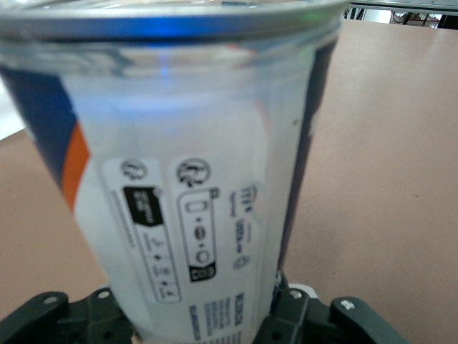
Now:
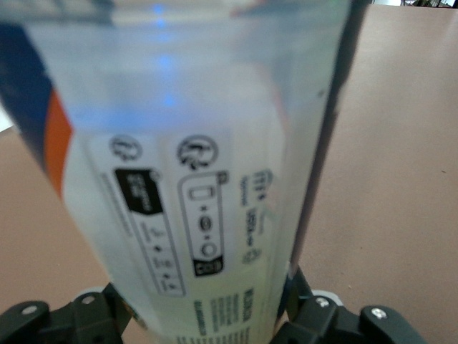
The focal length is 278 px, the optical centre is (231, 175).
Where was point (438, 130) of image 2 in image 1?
[416, 152]
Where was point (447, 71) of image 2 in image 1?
[427, 91]
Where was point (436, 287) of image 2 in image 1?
[404, 312]
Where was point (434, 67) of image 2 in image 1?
[416, 87]
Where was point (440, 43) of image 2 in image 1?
[422, 63]
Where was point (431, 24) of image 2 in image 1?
[414, 43]
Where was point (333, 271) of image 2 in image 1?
hidden
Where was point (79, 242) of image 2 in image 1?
[61, 266]
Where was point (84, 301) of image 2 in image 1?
on the gripper
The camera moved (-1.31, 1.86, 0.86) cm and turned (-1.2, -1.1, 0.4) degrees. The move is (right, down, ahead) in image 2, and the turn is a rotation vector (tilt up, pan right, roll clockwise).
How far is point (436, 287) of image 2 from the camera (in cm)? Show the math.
Match in image 1: (404, 312)
Lens distortion: small
Corrected for the turn = (404, 312) rotated by (1.2, 1.1, -0.4) degrees = (411, 305)
Parallax in x = 411 - 436 = -25 px
Pixels from centre = 411 - 231 = 180 px
Depth = (focal length * move right - pixels from centre * move ahead) / parallax = (278 * (-1.31) - 180 * 0.86) / (-25) = (-364.18 - 154.8) / (-25) = -518.98 / (-25) = 20.8 cm
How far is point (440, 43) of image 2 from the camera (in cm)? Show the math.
Match in image 1: (422, 63)
Lens distortion: small
Corrected for the turn = (422, 63) rotated by (1.2, 1.1, -0.4) degrees = (431, 53)
Parallax in y = 53 - 43 = 10 px
Pixels from centre = 53 - 175 = -122 px
Depth = (focal length * move down - pixels from centre * move ahead) / parallax = (278 * 1.86 - (-122) * 0.86) / 10 = (517.08 - (-104.92)) / 10 = 622 / 10 = 62.2 cm
